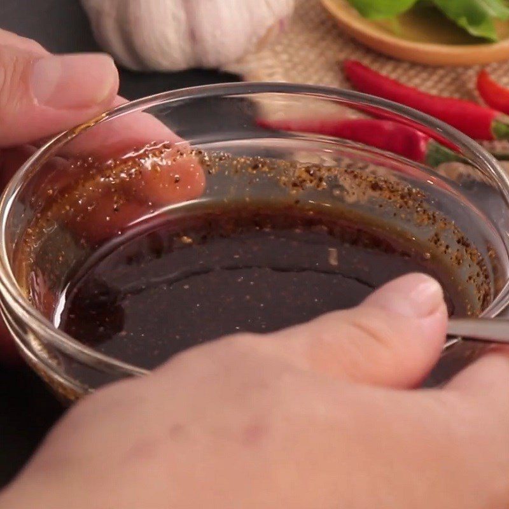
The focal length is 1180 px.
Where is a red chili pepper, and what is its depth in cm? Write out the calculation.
Location: (374, 135)
Endpoints: (259, 120), (460, 156)
Size in pixels = sqrt((460 - 259)**2 + (156 - 120)**2) = 204 px
Actual size ~ 6.5 cm
Depth = focal length * actual size / size in pixels = 1180 * 6.5 / 204 = 37.6 cm
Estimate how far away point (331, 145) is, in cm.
39.4
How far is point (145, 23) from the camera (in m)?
0.510
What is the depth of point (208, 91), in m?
0.378
